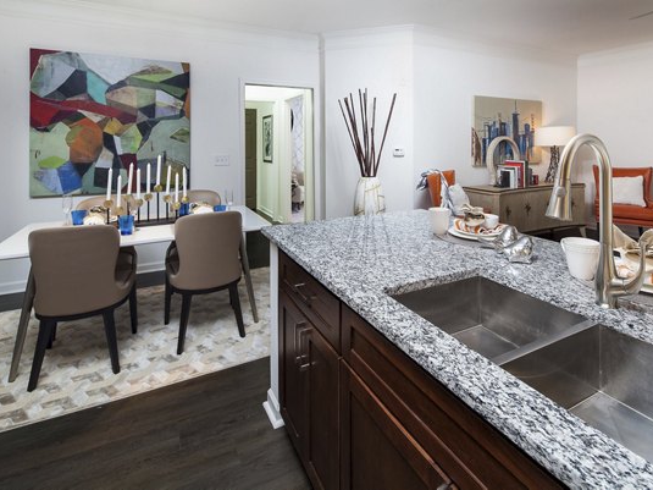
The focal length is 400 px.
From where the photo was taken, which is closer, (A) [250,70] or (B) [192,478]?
(B) [192,478]

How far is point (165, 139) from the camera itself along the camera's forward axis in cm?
400

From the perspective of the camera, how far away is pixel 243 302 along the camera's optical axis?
10.9ft

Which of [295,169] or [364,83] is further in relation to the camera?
[295,169]

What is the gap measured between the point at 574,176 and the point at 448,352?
643 cm

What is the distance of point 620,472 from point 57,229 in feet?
7.46

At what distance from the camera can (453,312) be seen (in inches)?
46.9

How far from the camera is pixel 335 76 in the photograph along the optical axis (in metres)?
4.56

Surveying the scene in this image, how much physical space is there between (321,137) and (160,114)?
1751 millimetres

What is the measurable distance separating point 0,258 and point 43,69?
7.69 feet

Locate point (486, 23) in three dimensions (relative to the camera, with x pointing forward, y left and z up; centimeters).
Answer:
(423, -171, 236)

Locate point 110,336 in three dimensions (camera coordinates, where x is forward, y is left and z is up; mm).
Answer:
(2267, 1192, -506)

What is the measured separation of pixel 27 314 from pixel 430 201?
12.5 feet

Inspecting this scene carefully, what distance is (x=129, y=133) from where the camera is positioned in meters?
3.87

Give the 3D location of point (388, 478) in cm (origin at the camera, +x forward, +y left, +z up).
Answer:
(88, -14, -51)

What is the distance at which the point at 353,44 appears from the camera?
445 centimetres

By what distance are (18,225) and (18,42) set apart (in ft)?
5.08

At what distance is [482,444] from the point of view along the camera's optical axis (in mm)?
604

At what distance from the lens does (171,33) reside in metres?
3.95

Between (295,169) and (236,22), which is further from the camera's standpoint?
(295,169)

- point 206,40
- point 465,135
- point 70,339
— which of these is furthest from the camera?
point 465,135

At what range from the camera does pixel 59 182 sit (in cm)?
369

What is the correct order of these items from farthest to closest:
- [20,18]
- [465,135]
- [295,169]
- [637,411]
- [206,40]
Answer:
1. [295,169]
2. [465,135]
3. [206,40]
4. [20,18]
5. [637,411]
